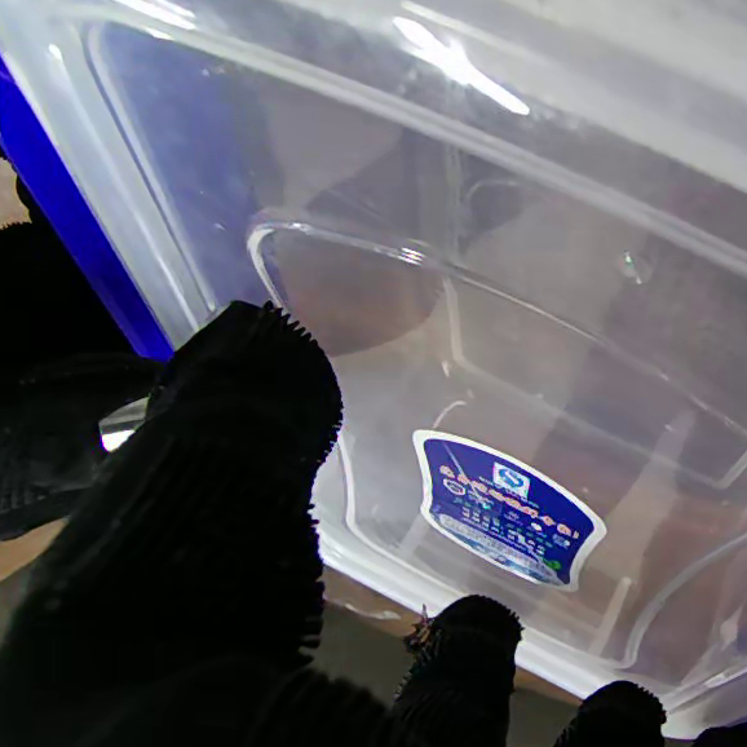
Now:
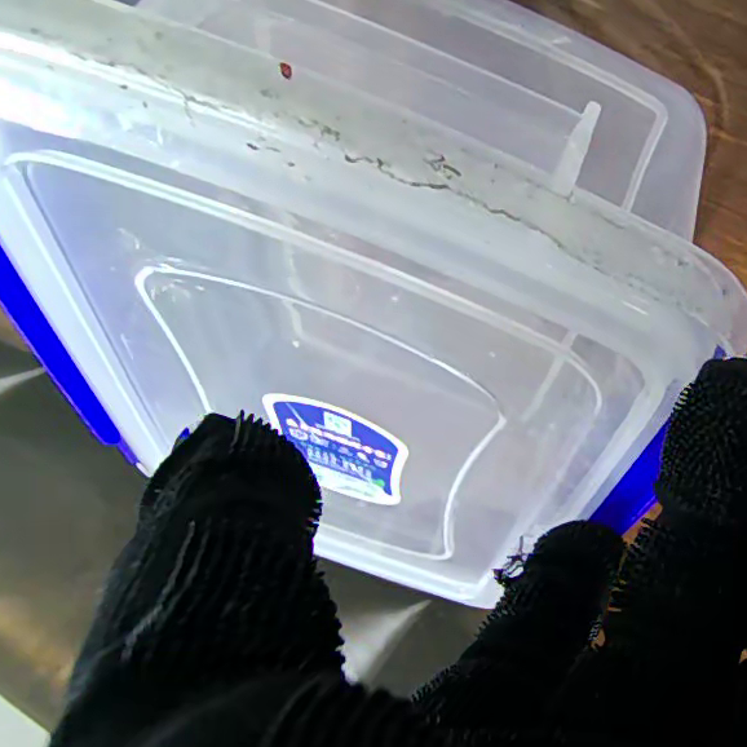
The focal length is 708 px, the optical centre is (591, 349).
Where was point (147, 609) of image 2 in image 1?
on the gripper
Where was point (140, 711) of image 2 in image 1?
on the gripper
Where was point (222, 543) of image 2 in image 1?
on the gripper
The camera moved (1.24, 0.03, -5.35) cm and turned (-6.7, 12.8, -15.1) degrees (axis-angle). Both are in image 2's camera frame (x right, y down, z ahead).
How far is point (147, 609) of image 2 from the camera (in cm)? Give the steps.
Match in image 1: it moves with the camera, so can't triangulate
Depth ≈ 7.6 cm
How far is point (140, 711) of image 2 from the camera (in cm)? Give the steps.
Match in image 1: it moves with the camera, so can't triangulate
Depth ≈ 6.7 cm
